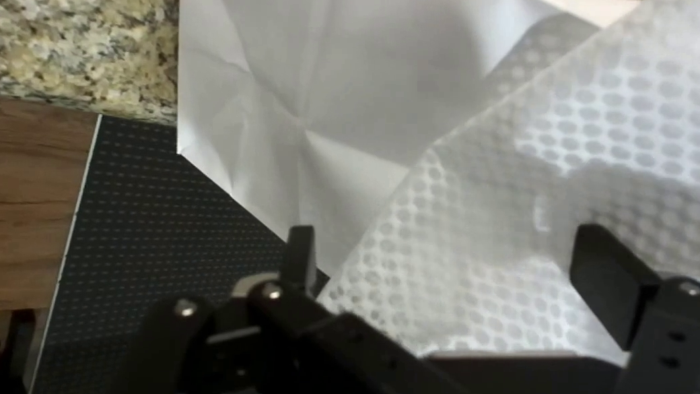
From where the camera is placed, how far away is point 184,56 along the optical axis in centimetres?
29.2

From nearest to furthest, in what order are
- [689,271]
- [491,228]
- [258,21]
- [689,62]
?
[689,62] < [689,271] < [491,228] < [258,21]

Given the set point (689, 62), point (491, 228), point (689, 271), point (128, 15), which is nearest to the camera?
point (689, 62)

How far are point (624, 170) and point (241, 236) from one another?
4.436ft

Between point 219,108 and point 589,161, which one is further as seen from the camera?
point 219,108

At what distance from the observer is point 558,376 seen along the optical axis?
0.09 metres

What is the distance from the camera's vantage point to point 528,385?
3.47 inches

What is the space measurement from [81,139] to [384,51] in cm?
105.3

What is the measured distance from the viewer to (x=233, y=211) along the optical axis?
1.37 meters

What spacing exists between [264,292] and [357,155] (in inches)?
3.85

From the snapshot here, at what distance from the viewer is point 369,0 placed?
0.573 feet

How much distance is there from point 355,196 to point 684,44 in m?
0.12

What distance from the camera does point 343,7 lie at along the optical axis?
184mm

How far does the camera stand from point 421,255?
17.5 centimetres

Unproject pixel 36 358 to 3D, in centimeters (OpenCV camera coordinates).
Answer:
(-75.0, 38.6, 119.0)

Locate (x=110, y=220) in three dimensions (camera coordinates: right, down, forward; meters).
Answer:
(-0.557, 0.055, 1.157)

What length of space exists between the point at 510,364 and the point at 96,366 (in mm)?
1456

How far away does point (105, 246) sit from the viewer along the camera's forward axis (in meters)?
1.18

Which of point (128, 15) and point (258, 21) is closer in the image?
point (258, 21)

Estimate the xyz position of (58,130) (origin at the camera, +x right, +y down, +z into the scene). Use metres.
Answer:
(-0.597, -0.137, 1.017)

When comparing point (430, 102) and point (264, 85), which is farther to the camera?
point (264, 85)

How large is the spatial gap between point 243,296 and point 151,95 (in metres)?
0.23

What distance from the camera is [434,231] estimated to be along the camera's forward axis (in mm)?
172
